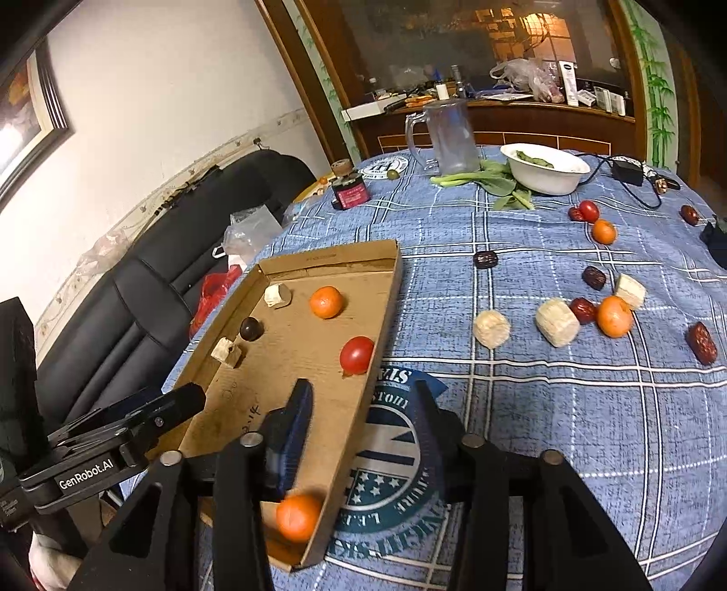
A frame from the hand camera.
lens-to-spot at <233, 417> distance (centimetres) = 23.7
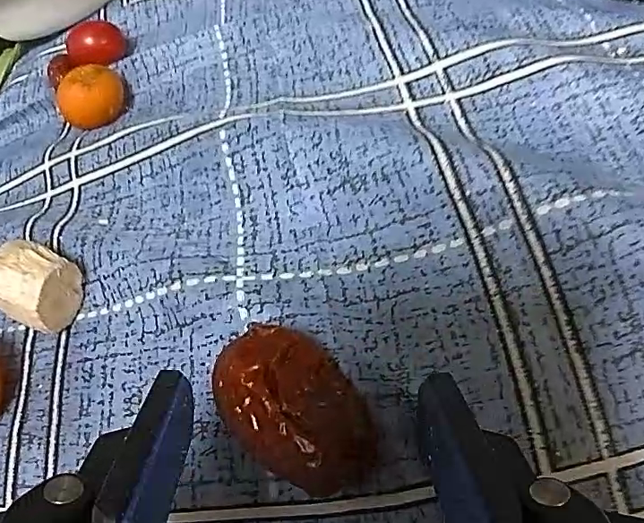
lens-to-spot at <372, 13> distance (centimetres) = 22.9
